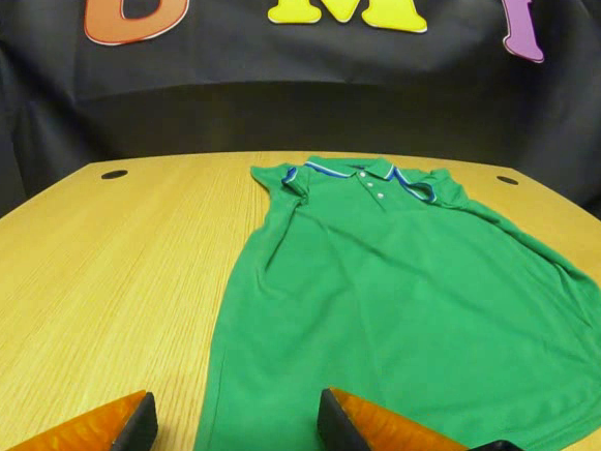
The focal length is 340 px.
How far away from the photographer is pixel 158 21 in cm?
54.3

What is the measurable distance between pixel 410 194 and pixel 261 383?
15.08 inches

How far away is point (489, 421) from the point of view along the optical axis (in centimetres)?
14.4

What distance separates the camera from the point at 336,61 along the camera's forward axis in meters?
0.605

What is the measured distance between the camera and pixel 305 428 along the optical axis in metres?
0.146

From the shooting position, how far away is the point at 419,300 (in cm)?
25.1

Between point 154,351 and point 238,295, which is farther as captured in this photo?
point 238,295

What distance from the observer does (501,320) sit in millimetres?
229

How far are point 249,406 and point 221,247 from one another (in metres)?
0.189

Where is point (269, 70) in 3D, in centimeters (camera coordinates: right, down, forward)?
(-4.8, -36.2, 61.1)

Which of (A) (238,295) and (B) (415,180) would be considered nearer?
(A) (238,295)

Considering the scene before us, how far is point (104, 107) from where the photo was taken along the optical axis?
0.607 meters

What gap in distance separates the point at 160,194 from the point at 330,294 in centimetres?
31.9

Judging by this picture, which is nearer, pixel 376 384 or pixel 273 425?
pixel 273 425

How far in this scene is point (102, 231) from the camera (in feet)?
1.120

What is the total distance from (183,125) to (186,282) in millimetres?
522

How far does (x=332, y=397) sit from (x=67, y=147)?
835 millimetres

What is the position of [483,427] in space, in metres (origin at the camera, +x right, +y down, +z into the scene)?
(0.119, 0.128, 0.141)

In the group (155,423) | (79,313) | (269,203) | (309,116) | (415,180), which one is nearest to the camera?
(155,423)

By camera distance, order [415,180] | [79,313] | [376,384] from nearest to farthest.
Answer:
1. [376,384]
2. [79,313]
3. [415,180]

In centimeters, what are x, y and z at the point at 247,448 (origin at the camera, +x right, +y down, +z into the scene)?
(-2.2, 12.8, 13.1)

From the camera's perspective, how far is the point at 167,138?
66.9 centimetres

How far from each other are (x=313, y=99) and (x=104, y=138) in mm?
477
